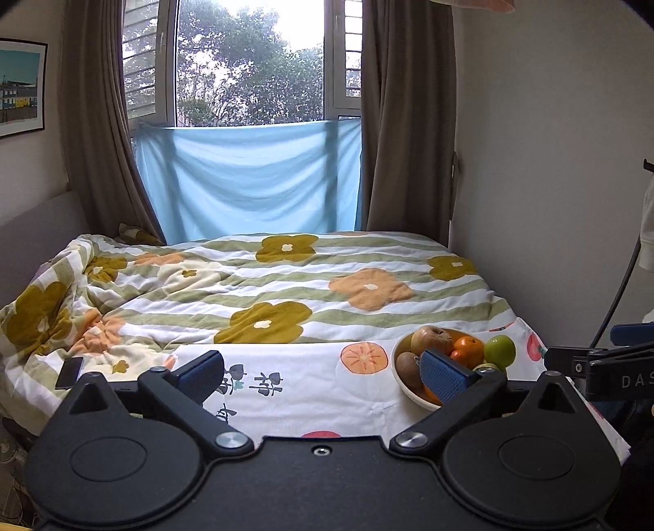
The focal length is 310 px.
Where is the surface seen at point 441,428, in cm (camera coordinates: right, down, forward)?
(3.0, 3.6, 6.5)

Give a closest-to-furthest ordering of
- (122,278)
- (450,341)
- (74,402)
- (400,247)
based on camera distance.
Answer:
(74,402)
(450,341)
(122,278)
(400,247)

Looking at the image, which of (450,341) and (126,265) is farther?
(126,265)

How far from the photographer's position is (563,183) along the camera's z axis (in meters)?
0.751

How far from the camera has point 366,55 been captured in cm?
122.0

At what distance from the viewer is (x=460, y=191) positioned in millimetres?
1445

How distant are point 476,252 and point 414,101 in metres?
0.837

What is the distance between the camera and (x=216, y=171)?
5.093 feet

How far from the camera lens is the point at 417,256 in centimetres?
129.0

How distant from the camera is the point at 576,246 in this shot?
740 millimetres

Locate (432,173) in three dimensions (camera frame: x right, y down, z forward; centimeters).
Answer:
(60.7, -60.2, 151.5)

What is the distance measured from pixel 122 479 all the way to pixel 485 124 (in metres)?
1.547

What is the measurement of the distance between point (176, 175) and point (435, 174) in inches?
57.23

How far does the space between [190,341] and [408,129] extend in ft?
4.525

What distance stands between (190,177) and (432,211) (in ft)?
4.558

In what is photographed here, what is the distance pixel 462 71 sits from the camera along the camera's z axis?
1161 mm

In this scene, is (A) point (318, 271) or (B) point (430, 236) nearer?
(A) point (318, 271)

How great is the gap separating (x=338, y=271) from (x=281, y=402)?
2.606 feet

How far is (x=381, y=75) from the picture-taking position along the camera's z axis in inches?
49.56

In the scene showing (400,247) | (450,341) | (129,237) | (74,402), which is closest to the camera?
(74,402)

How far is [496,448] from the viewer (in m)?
0.053

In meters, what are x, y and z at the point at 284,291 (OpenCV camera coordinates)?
(-0.126, 0.026, 1.042)

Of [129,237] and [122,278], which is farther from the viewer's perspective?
[129,237]
